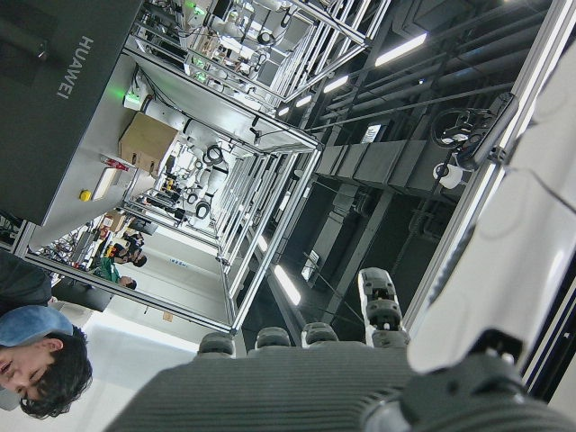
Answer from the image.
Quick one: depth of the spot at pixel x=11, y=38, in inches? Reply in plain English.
From where the picture was taken, the spot at pixel x=11, y=38 is about 23.4in away.

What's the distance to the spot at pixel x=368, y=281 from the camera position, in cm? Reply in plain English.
The spot at pixel x=368, y=281 has a depth from the camera of 22.4cm.

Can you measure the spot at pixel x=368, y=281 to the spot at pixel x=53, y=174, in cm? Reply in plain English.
The real-world distance between the spot at pixel x=368, y=281 and the spot at pixel x=53, y=174 is approximately 63.3cm.

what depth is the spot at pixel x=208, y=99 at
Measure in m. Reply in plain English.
From the lens, the spot at pixel x=208, y=99 is about 2.340m away.

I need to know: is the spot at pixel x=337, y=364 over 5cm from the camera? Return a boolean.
true

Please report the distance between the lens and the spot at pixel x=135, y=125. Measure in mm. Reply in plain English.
The spot at pixel x=135, y=125 sits 2844mm from the camera.

